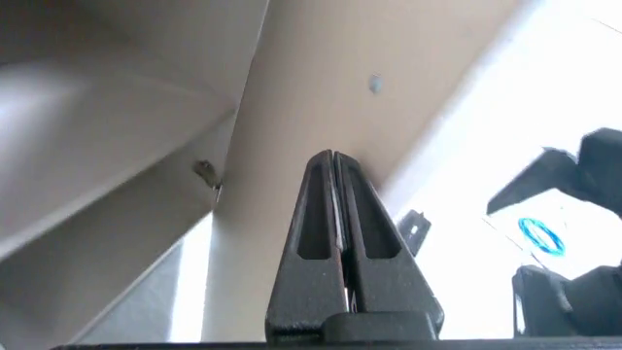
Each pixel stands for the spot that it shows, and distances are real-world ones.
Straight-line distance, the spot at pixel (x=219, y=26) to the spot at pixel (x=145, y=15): 143mm.
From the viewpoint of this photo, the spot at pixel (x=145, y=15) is 477mm away.
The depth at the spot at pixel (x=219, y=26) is 428mm.
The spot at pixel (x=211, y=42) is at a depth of 445mm.
